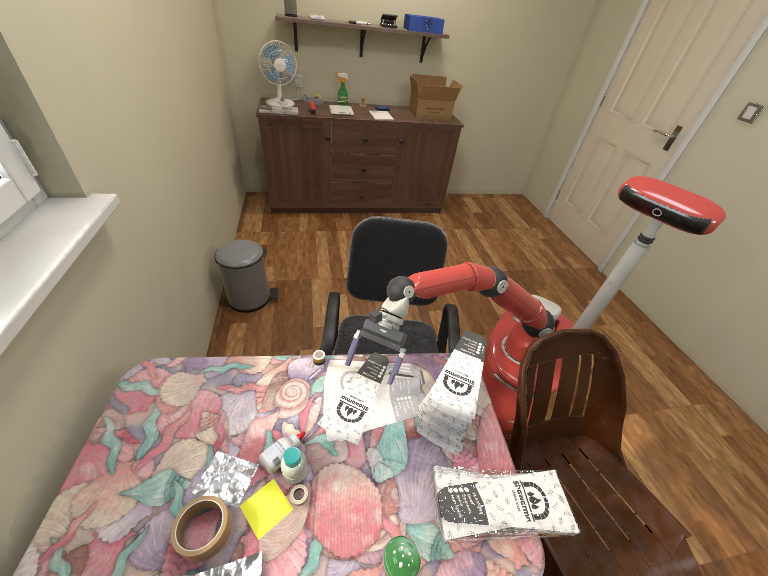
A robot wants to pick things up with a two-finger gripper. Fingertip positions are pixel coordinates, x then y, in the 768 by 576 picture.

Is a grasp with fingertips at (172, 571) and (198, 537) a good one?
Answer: Yes

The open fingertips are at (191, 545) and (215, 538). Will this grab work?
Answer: No

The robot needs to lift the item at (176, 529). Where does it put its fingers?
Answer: [[174, 561], [192, 542]]

